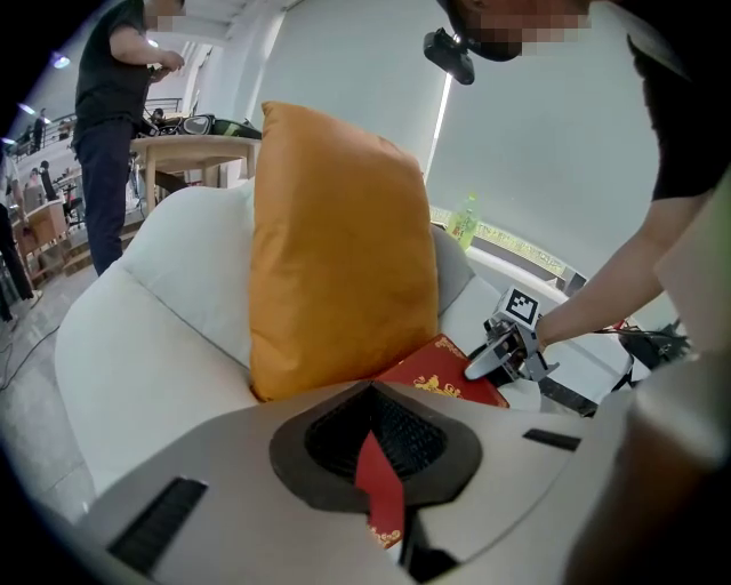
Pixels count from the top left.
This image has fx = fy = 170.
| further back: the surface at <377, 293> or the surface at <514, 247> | surface at <514, 247> |
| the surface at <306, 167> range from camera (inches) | 7 |
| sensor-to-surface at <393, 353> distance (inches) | 11 |
